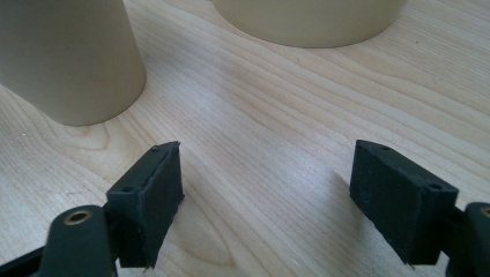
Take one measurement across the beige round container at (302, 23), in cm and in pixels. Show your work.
True span ≈ 9.6 cm
Edges: (231, 23), (391, 23)
Span in the image = 391 - 231 = 160 px
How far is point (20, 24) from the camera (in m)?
0.07
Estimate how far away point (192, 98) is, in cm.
12.9
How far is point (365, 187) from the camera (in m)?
0.08
